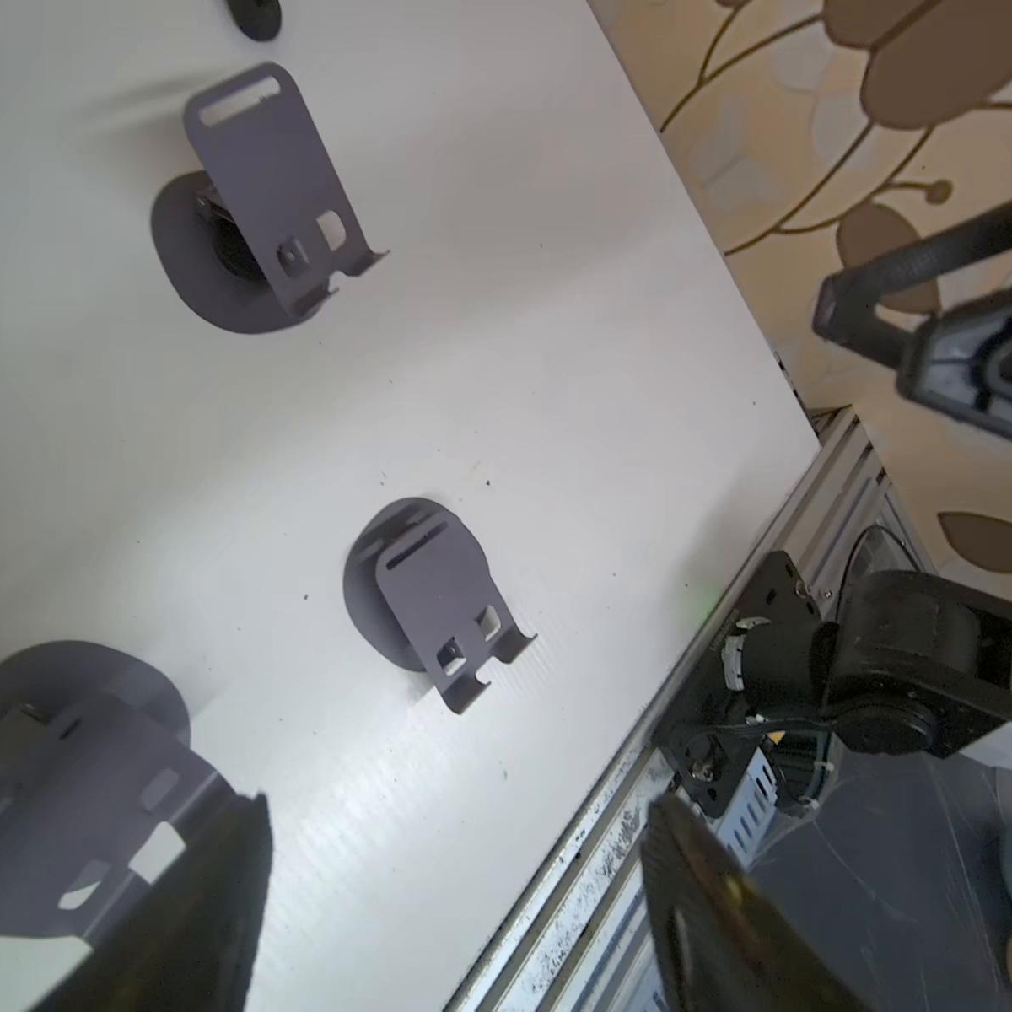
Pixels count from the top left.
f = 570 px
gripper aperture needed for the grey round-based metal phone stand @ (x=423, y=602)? About 9.1 cm, judging by the image.
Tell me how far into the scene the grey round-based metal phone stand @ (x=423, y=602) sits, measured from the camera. Roughly 28.6 cm from the viewpoint.
